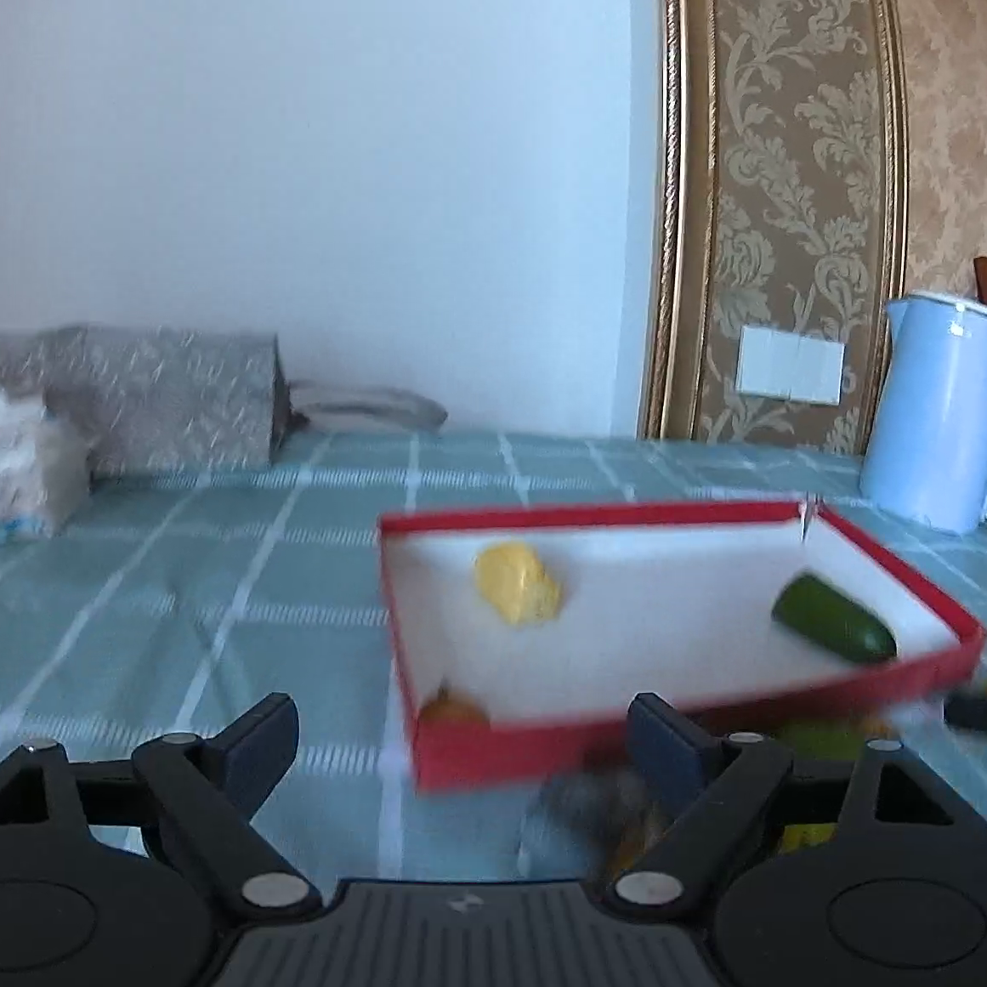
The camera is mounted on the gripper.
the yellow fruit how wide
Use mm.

36 millimetres.

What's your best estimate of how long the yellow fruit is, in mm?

50 millimetres.

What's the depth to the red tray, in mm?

218 millimetres.

